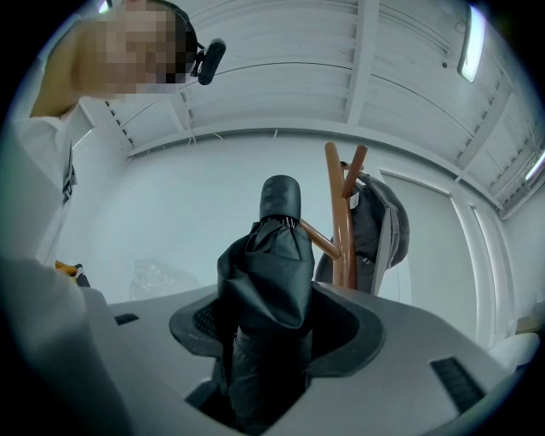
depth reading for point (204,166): 1.039 m
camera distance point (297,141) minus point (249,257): 1.041 m
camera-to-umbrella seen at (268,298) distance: 0.078 m
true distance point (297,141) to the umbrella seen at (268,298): 1.334 m
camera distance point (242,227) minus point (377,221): 0.500 m
